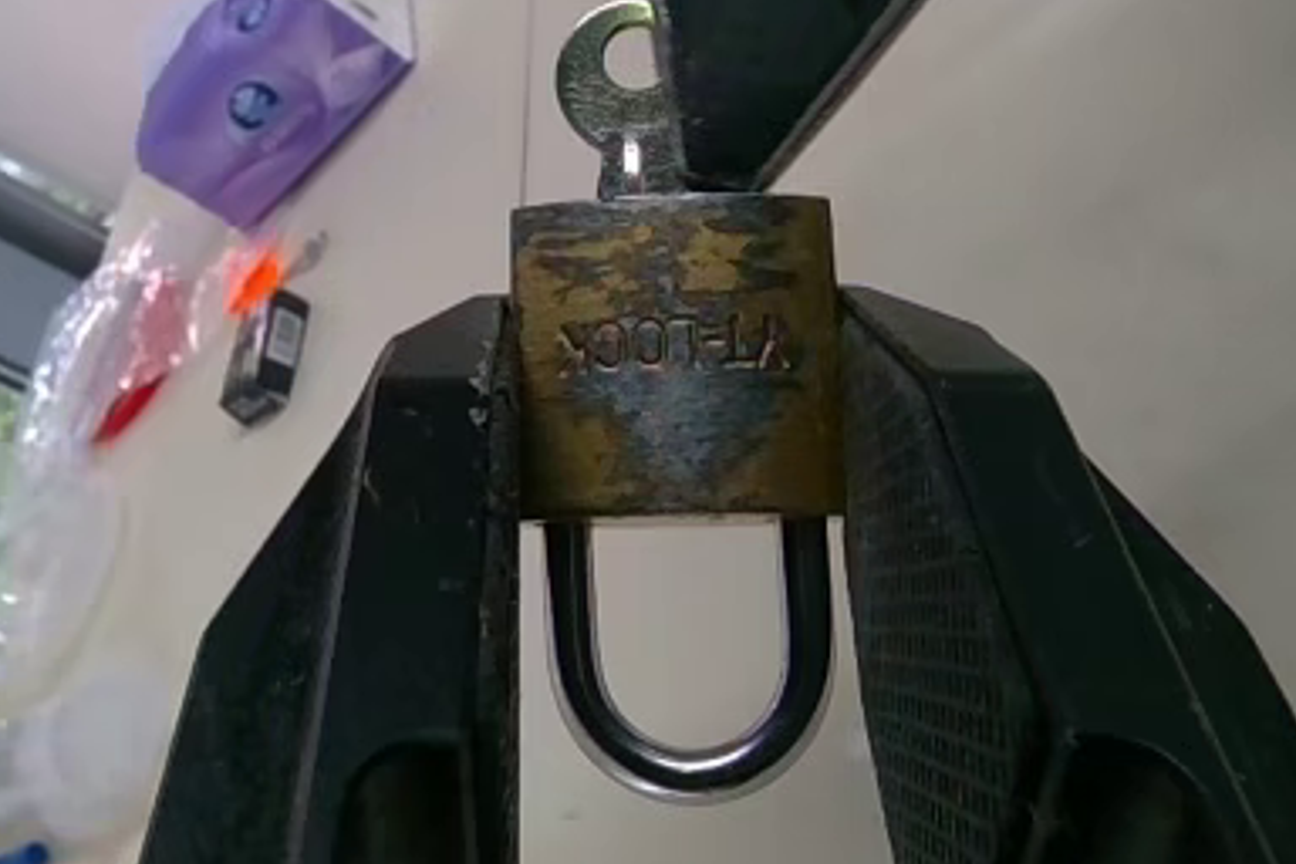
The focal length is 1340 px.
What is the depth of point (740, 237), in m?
0.095
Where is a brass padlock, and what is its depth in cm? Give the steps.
Location: (676, 312)
Endpoints: (670, 108), (693, 796)
Size in pixels = √((693 − 670)² + (796 − 108)²) = 688 px
Actual size ≈ 5.1 cm
Depth = focal length × actual size ÷ size in pixels = 1340 × 5.1 ÷ 688 = 9.9 cm
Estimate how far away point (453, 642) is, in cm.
6.3
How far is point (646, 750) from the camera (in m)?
0.098
